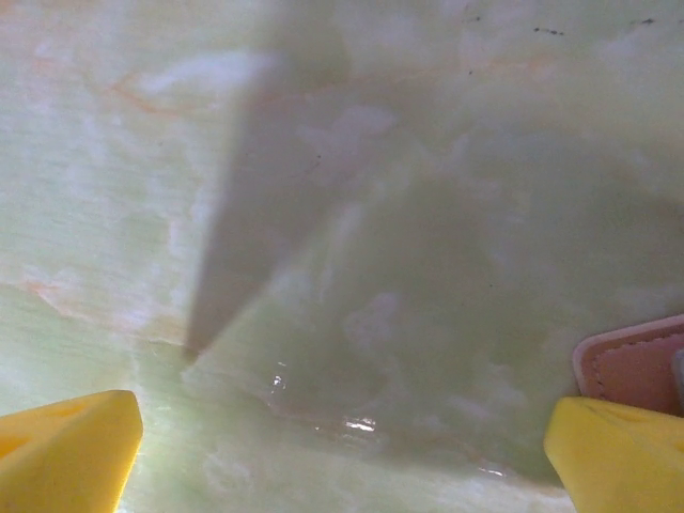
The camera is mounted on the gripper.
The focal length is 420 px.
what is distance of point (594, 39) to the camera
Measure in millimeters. Its depth is about 77 millimeters.
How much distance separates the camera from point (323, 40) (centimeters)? It's about 8.3 centimeters away.
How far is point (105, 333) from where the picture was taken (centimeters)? Looks like 9.9 centimeters.
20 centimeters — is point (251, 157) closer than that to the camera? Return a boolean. true
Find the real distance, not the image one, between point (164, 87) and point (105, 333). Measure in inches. The distance is about 2.3 inches.
